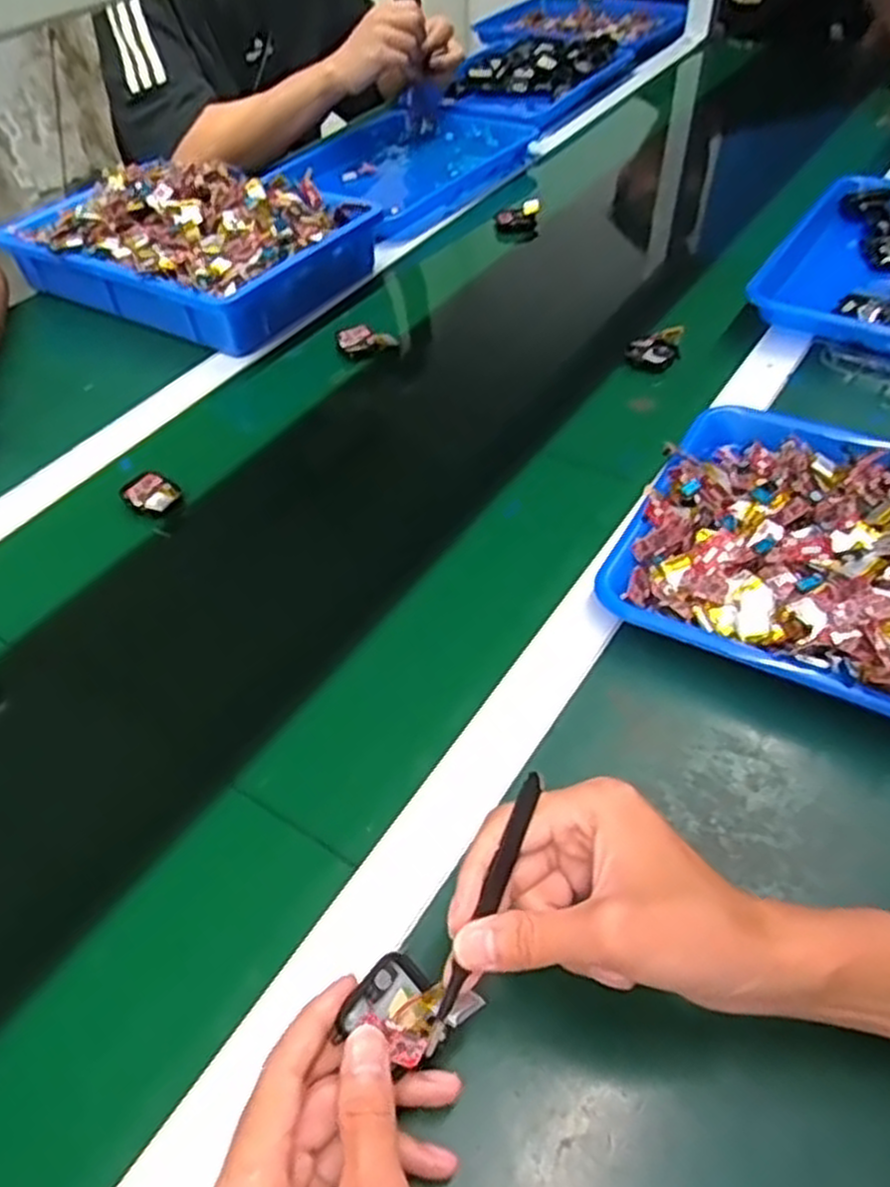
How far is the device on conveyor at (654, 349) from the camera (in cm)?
72.5
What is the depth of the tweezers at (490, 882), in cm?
33.3
